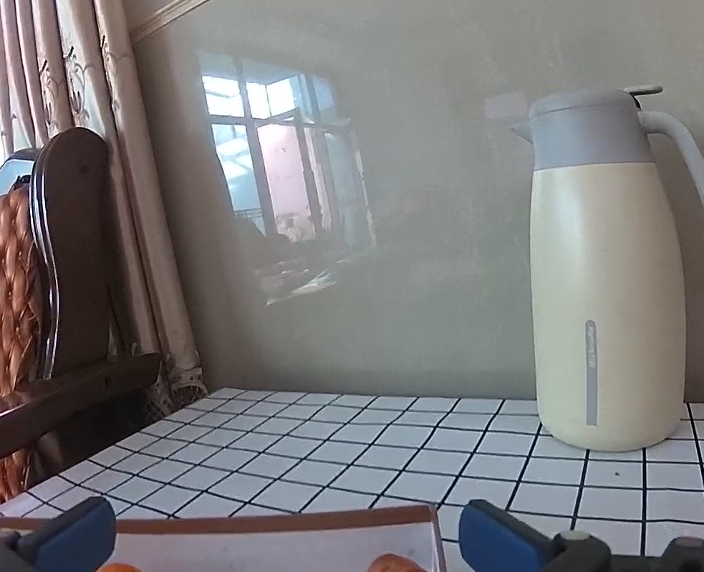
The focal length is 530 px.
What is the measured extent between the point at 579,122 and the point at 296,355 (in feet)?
1.47

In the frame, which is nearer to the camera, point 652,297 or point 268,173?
point 652,297

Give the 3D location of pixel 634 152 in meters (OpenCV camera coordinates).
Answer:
(0.208, -0.106, 0.348)

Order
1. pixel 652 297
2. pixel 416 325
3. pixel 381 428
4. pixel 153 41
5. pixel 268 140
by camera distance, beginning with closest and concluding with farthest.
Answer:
pixel 652 297 → pixel 381 428 → pixel 416 325 → pixel 268 140 → pixel 153 41

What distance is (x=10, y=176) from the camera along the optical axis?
731 mm

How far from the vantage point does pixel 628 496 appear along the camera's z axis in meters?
0.30

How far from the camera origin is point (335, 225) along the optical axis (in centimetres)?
61.9

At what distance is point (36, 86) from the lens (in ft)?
2.38

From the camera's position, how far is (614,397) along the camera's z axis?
14.13 inches

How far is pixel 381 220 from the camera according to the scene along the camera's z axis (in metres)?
0.59

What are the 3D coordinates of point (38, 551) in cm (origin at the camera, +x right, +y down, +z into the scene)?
(-5.8, 4.8, 7.8)

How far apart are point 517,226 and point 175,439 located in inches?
16.52

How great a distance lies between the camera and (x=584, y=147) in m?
0.36

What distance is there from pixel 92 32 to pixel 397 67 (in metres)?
0.47

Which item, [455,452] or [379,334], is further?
[379,334]

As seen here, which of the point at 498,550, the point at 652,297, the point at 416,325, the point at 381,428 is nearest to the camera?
the point at 498,550

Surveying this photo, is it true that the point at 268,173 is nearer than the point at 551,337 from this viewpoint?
No

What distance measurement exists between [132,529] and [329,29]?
55.1 cm

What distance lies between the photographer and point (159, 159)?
0.73m

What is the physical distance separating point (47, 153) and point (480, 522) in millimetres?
706

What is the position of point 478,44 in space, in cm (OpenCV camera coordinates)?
(13.4, -25.1, 50.3)

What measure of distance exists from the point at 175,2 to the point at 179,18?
0.090 feet

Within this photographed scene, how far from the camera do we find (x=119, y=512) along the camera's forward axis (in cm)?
38.0
